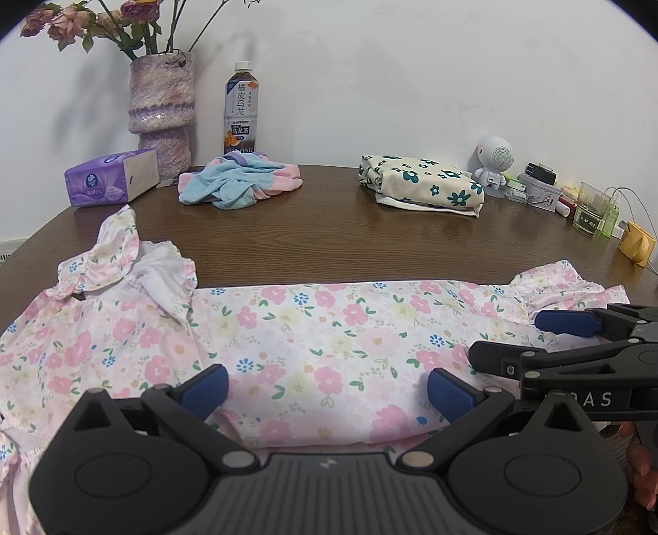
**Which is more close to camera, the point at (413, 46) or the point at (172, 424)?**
the point at (172, 424)

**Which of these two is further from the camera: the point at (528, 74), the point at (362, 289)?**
the point at (528, 74)

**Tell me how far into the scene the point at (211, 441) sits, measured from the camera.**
6.5 cm

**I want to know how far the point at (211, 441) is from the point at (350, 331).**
12.7 cm

